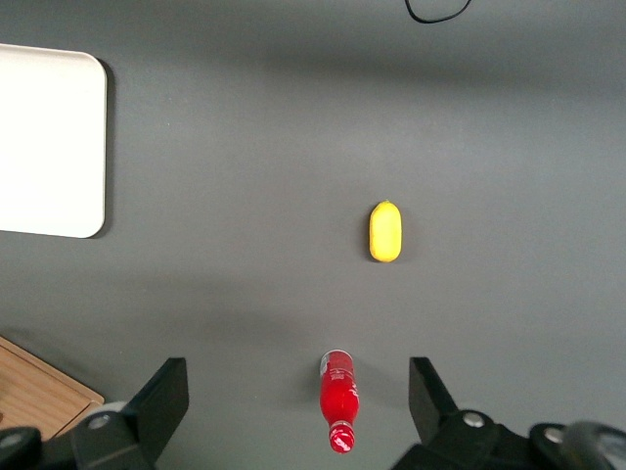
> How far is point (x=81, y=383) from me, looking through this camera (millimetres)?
approx. 610 millimetres
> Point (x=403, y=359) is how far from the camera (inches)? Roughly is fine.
approx. 24 inches
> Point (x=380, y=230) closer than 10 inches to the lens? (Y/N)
N
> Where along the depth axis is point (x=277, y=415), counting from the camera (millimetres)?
approx. 621 millimetres
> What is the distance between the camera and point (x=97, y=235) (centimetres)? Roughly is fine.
approx. 58 centimetres
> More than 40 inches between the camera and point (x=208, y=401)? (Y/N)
N
